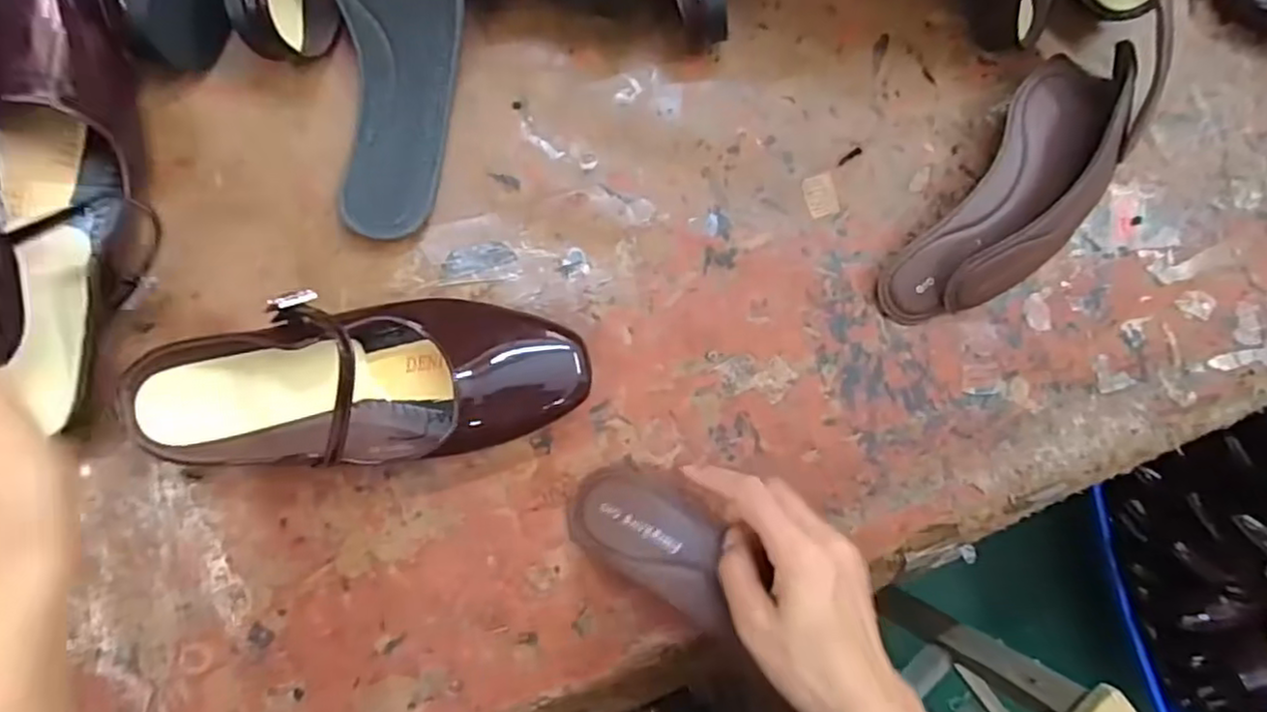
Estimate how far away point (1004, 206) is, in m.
0.416
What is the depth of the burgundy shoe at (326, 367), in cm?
36.6
